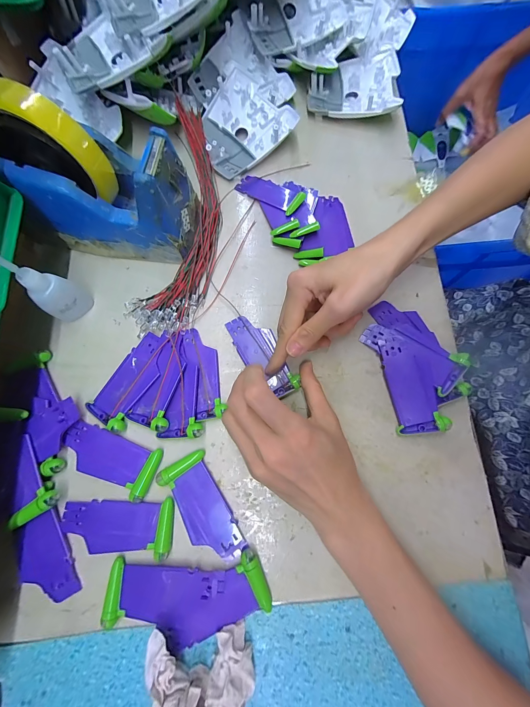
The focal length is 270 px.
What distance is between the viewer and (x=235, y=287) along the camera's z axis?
0.285m

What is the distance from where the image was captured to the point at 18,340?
0.275 meters

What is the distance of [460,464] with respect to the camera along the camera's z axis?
242 millimetres

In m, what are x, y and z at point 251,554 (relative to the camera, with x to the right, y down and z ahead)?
(-0.011, 0.162, 0.218)

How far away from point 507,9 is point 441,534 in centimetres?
82.2

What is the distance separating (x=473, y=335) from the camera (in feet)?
1.212

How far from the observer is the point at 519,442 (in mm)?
282

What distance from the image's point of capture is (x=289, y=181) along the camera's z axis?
30.8 cm

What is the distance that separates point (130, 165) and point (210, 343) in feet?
0.600

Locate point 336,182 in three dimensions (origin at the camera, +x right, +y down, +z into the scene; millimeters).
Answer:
(84, -200, 316)

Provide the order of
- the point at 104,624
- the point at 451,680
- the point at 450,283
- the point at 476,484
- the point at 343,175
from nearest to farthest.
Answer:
the point at 451,680, the point at 104,624, the point at 476,484, the point at 343,175, the point at 450,283

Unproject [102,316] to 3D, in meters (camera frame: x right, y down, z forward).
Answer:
(-0.165, -0.037, 0.273)

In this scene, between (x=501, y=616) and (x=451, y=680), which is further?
(x=501, y=616)

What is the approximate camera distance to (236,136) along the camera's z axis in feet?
1.067

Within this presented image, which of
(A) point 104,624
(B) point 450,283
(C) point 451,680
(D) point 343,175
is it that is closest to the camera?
(C) point 451,680

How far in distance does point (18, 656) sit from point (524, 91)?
1.138m

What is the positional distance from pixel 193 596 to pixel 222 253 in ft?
1.013

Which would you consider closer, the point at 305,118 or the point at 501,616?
the point at 501,616

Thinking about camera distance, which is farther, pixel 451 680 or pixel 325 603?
pixel 325 603

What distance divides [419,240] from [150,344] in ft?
0.820

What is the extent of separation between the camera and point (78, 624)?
21.0 cm

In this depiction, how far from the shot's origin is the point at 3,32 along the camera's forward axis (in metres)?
0.262

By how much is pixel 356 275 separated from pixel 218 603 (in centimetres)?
27.4
